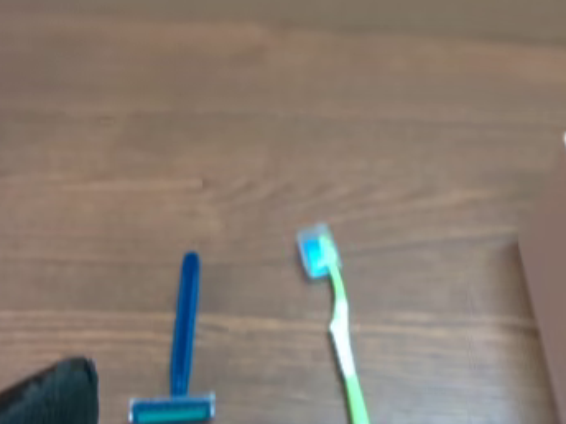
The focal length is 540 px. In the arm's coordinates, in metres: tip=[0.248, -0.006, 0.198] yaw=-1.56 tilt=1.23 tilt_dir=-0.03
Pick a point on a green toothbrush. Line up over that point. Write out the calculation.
Green toothbrush: pixel (321, 262)
Spot straight below the gripper: below the picture
Gap right in the picture ≈ -0.006 m
Gap up in the picture ≈ 0.177 m
Picture right, in the arm's axes = (cos(yaw), sin(yaw)) = (cos(-1.56), sin(-1.56)) = (0.011, -1.000)
Picture up, in the arm's axes = (-sin(yaw), cos(yaw)) = (1.000, 0.011)
Move = gap right * picture right + gap up * picture up = -0.006 * (0.011, -1.000) + 0.177 * (1.000, 0.011) = (0.177, 0.008) m
Target = tip + move = (0.248, -0.006) + (0.177, 0.008) = (0.425, 0.002) m
Distance to move = sqrt(0.177^2 + 0.008^2) = 0.177 m
Lined up already (within 0.02 m)? 0.177 >= 0.02, so no
